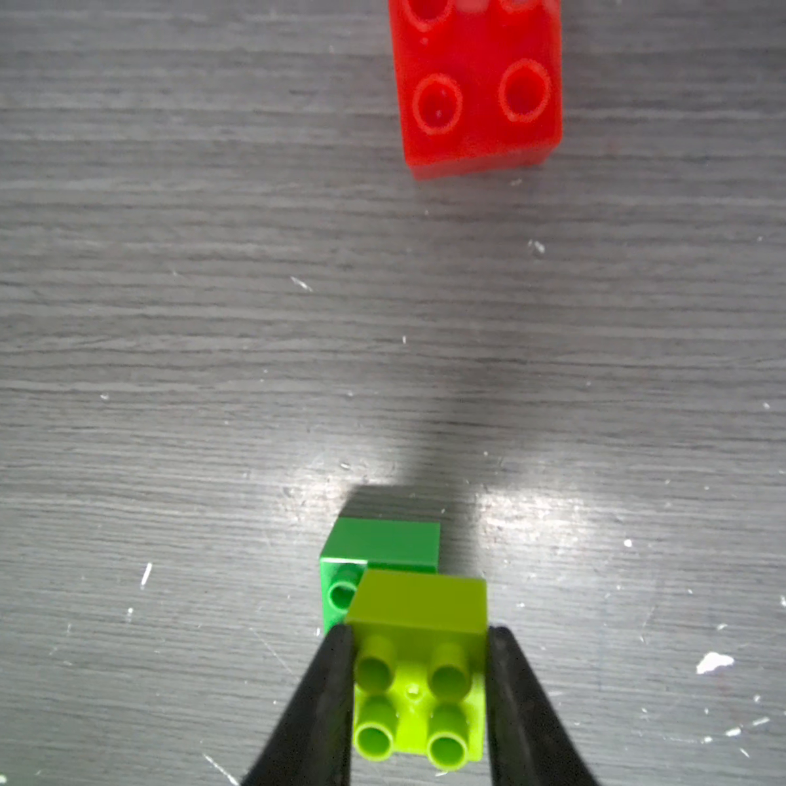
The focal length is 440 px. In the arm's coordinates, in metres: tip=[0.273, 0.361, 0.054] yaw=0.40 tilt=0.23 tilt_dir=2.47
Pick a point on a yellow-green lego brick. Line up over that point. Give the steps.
Yellow-green lego brick: pixel (416, 679)
Going straight down, the gripper lands at: (436, 647)
Offset right in the image: about -0.003 m
Offset up in the image: about -0.003 m
Image right, in the arm's axes = (cos(yaw), sin(yaw)) = (cos(0.40), sin(0.40)) = (0.921, 0.389)
Image up, in the arm's axes = (-sin(yaw), cos(yaw)) = (-0.389, 0.921)
Move = offset right * image right + offset up * image up = -0.003 * (0.921, 0.389) + (-0.003) * (-0.389, 0.921) = (-0.002, -0.004) m
New position = tip + move = (0.273, 0.361) + (-0.002, -0.004) = (0.271, 0.357) m
Length of the move = sqrt((-0.002)^2 + (-0.004)^2) = 0.004 m
Lined up to begin with (within 0.02 m)? 0.004 < 0.02, so yes
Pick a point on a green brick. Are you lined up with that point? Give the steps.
Green brick: pixel (371, 551)
Going straight down, the gripper lands at: (436, 647)
Offset right in the image: about -0.020 m
Offset up in the image: about 0.004 m
Image right, in the arm's axes = (cos(yaw), sin(yaw)) = (cos(0.40), sin(0.40)) = (0.921, 0.389)
Image up, in the arm's axes = (-sin(yaw), cos(yaw)) = (-0.389, 0.921)
Move = offset right * image right + offset up * image up = -0.020 * (0.921, 0.389) + 0.004 * (-0.389, 0.921) = (-0.020, -0.004) m
New position = tip + move = (0.273, 0.361) + (-0.020, -0.004) = (0.253, 0.357) m
Length of the move = sqrt((-0.020)^2 + (-0.004)^2) = 0.02040 m
Lined up (within 0.02 m)? 0.02040 >= 0.02, so no
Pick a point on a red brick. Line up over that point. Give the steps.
Red brick: pixel (479, 90)
Going straight down, the gripper lands at: (436, 647)
Offset right in the image: about 0.005 m
Offset up in the image: about 0.104 m
Image right, in the arm's axes = (cos(yaw), sin(yaw)) = (cos(0.40), sin(0.40)) = (0.921, 0.389)
Image up, in the arm's axes = (-sin(yaw), cos(yaw)) = (-0.389, 0.921)
Move = offset right * image right + offset up * image up = 0.005 * (0.921, 0.389) + 0.104 * (-0.389, 0.921) = (-0.036, 0.098) m
New position = tip + move = (0.273, 0.361) + (-0.036, 0.098) = (0.237, 0.459) m
Length of the move = sqrt((-0.036)^2 + 0.098^2) = 0.104 m
Lined up to begin with (within 0.02 m)? 0.104 >= 0.02, so no
